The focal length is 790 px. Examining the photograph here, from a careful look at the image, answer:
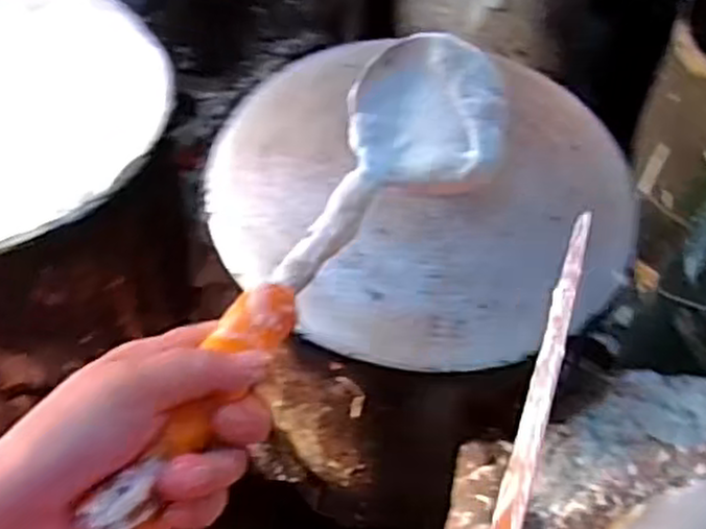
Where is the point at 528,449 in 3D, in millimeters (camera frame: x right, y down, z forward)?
(119, 125, 536)

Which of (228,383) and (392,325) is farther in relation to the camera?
(392,325)

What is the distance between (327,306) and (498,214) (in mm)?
181

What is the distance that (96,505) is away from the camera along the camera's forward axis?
0.919 ft

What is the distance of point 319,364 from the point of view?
2.251ft

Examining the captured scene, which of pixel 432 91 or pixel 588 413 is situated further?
pixel 588 413

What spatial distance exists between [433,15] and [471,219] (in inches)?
20.53

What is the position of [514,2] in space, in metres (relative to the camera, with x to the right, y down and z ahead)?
(0.214, -0.347, 1.064)

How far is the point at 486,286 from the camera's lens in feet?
2.195

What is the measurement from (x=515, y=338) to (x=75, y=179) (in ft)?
1.391

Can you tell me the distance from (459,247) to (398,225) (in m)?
0.055

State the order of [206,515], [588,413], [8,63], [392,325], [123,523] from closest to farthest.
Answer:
[123,523]
[206,515]
[392,325]
[588,413]
[8,63]

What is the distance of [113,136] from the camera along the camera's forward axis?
76.9 centimetres

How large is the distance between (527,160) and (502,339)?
0.186 m

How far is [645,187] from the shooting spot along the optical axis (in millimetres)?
1126

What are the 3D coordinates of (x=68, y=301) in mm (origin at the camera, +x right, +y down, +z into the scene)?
(-287, 37, 792)

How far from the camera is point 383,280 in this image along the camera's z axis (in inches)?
25.87

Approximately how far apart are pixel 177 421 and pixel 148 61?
1.992 ft

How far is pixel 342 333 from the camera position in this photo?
63.3 cm

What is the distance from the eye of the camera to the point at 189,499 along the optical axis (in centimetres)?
29.9

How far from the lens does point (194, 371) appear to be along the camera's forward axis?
30.8 cm

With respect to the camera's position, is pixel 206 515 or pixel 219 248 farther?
pixel 219 248

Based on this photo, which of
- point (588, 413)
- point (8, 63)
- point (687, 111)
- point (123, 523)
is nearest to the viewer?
point (123, 523)
